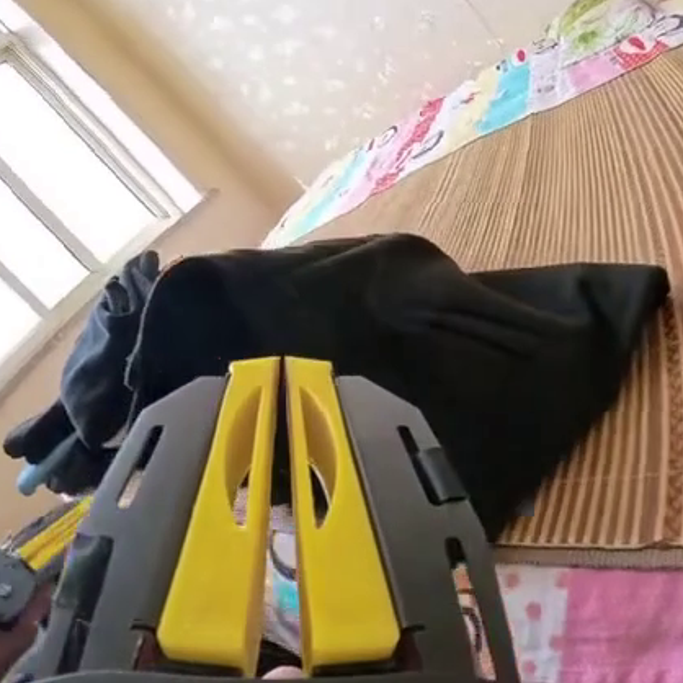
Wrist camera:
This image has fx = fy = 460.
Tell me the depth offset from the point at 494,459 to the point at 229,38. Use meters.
approx. 1.66 m
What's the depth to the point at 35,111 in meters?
approx. 1.99 m
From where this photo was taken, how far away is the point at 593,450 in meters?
approx. 0.27 m
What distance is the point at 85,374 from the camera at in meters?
approx. 0.68 m
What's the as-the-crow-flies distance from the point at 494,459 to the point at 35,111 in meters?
approx. 2.79 m
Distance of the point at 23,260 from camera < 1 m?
no
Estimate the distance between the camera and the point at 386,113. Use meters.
approx. 1.92 m
